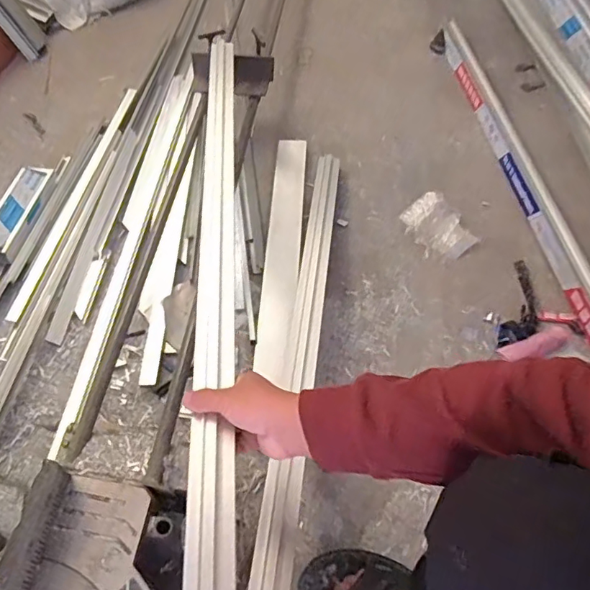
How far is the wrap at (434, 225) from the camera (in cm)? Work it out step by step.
Opposite edges: (415, 200), (461, 256)
Real span ≈ 14.0 cm
Span in the image = √((461 − 415)² + (256 − 200)²) = 72 px
Focal length ≈ 520 px
Depth = focal length × real span ÷ span in the image = 520 × 14.0 ÷ 72 = 101.1 cm
